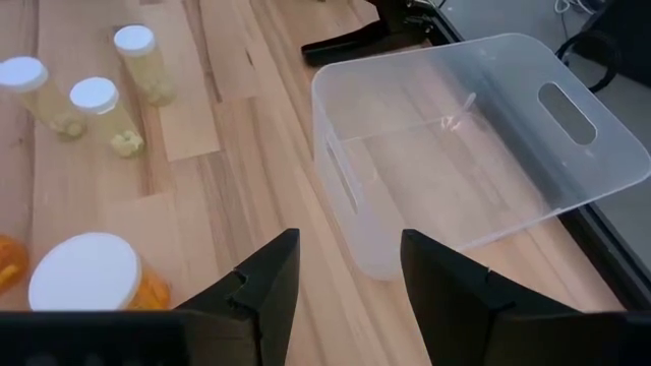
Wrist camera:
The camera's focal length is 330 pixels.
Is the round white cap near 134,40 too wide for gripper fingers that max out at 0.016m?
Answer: Yes.
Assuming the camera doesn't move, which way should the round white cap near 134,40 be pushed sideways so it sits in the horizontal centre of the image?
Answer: Right.
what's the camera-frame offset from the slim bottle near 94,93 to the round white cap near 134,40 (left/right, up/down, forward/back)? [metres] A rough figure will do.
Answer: Right by 0.01m, up by 0.05m, forward by 0.03m.
